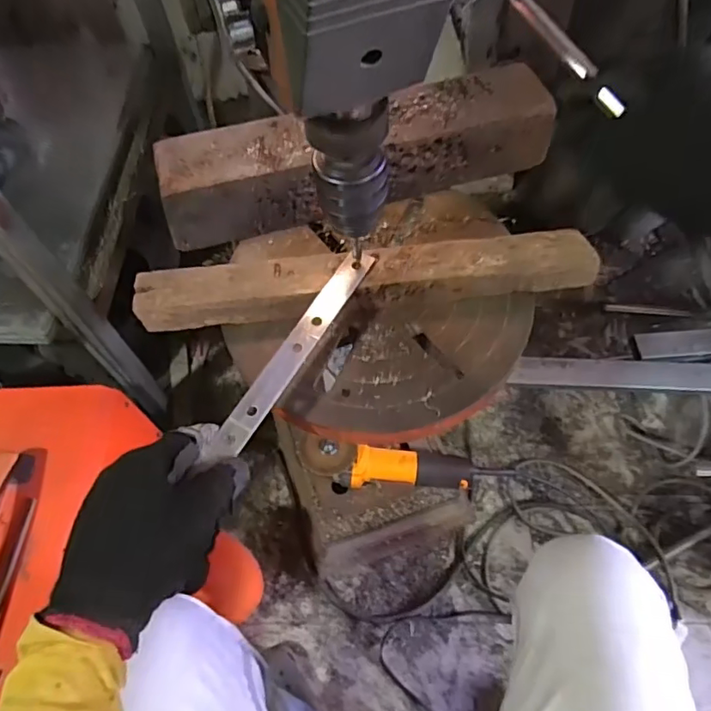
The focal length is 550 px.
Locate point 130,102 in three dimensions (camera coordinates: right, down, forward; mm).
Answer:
(-441, -497, 1089)

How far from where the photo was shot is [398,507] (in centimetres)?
95.2

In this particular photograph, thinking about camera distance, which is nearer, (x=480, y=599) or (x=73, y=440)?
(x=73, y=440)

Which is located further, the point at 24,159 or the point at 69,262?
the point at 24,159

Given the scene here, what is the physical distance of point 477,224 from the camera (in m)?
0.596

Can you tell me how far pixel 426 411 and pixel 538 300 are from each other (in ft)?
2.968

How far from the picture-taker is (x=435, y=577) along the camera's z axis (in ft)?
3.233

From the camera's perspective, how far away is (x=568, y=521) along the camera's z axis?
3.375ft

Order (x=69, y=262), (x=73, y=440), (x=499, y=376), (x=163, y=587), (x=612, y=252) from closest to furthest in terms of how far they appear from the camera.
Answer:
1. (x=163, y=587)
2. (x=499, y=376)
3. (x=73, y=440)
4. (x=69, y=262)
5. (x=612, y=252)

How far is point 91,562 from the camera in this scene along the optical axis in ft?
1.161

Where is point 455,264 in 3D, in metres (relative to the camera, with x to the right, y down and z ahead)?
(0.094, -0.085, 0.521)

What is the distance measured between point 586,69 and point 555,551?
455mm

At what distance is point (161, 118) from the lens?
1159 millimetres

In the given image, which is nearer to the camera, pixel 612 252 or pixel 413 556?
pixel 413 556

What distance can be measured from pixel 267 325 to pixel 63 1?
1.220m

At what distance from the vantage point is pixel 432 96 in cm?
59.1

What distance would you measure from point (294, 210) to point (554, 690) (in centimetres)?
51.7

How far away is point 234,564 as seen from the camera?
2.740 ft

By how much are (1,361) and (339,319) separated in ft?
3.482

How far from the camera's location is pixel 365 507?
0.946 metres

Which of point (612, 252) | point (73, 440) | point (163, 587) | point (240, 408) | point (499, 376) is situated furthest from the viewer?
point (612, 252)

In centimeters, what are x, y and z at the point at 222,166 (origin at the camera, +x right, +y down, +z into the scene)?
(-13.0, -18.6, 54.3)

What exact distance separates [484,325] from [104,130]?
3.318ft
